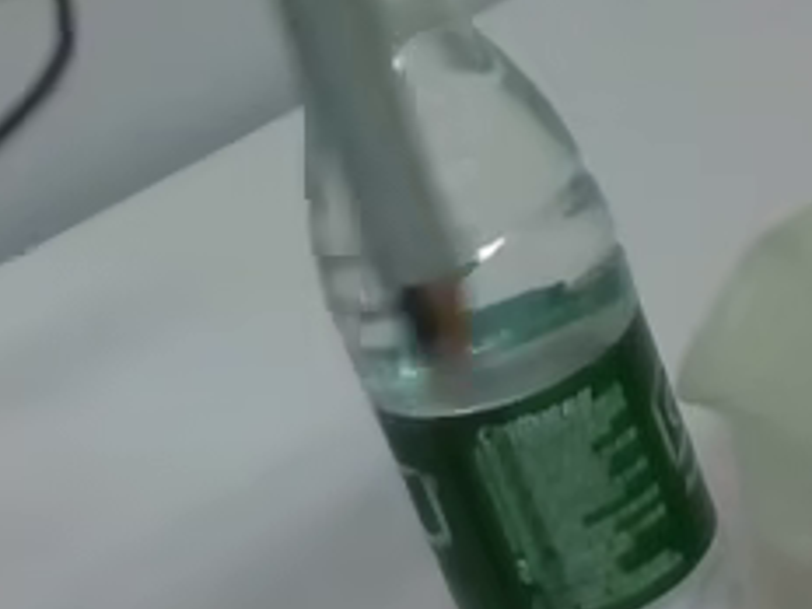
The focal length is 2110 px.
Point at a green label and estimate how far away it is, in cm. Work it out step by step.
Pixel: (565, 505)
Endpoints: (430, 543), (689, 444)
Span in the image = sqrt((689 - 430)**2 + (543 - 444)**2) = 277 px
Real span ~ 5.6 cm
Distance from the camera = focal length * real span / span in the image = 2110 * 5.6 / 277 = 42.7 cm
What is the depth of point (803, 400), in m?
0.457
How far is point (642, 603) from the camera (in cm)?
42.5
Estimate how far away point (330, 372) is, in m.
0.643
